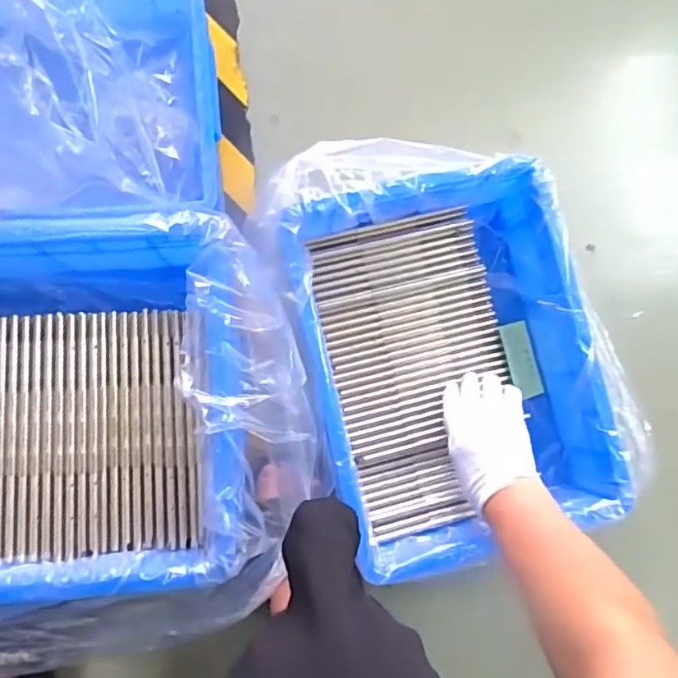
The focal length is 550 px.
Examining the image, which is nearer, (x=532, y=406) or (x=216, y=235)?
(x=216, y=235)

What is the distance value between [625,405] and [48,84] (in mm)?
710

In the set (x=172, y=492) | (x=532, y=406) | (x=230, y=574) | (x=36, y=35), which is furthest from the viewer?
(x=532, y=406)

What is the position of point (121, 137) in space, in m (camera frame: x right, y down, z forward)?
(-0.244, -0.226, 0.621)

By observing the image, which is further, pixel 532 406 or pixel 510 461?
pixel 532 406

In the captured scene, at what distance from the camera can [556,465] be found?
26.47 inches

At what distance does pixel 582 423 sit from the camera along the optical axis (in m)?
0.62

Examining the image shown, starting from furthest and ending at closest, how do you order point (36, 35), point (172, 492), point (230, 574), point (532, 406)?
point (532, 406), point (36, 35), point (172, 492), point (230, 574)

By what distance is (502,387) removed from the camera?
0.62 m

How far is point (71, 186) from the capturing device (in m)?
0.59

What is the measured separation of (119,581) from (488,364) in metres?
0.45

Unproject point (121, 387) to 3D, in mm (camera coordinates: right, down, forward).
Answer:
(-199, 45, 505)

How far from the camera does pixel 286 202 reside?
1.928ft

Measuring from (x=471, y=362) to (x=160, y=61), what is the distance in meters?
0.49

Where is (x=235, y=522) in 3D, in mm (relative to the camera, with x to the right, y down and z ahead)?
(-85, 150, 453)

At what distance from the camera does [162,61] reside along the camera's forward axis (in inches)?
24.26

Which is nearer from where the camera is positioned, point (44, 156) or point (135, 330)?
point (135, 330)

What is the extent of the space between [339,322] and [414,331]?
0.305 feet

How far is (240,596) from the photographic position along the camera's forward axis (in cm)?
50.5

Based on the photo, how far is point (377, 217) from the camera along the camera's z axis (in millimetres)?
629

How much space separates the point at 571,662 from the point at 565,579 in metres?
0.06

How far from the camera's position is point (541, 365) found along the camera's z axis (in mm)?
685

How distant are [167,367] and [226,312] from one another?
87 mm
